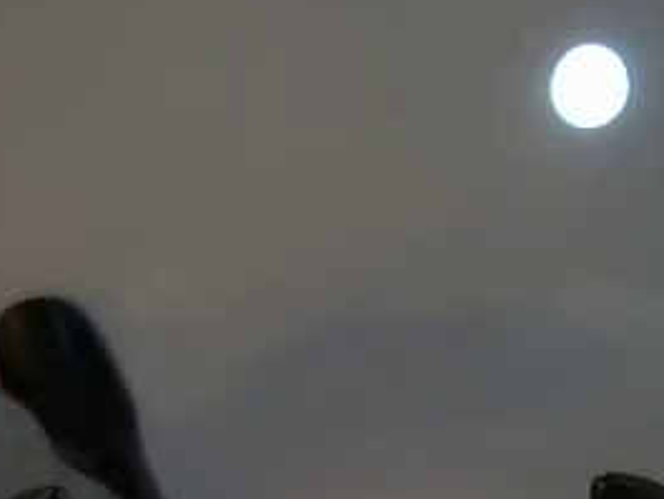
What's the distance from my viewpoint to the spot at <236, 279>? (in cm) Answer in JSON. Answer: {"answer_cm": 62.1}
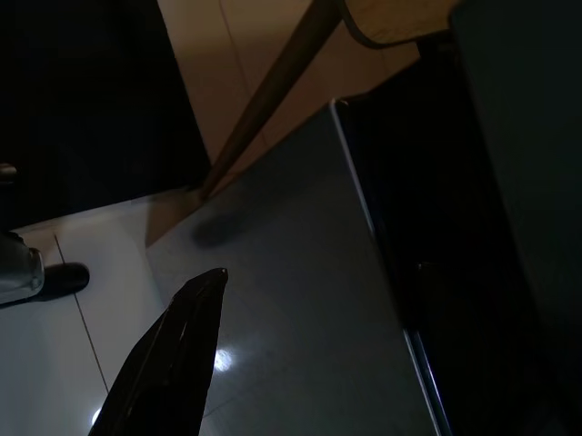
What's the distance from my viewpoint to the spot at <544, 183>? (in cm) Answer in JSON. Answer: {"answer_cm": 6.8}
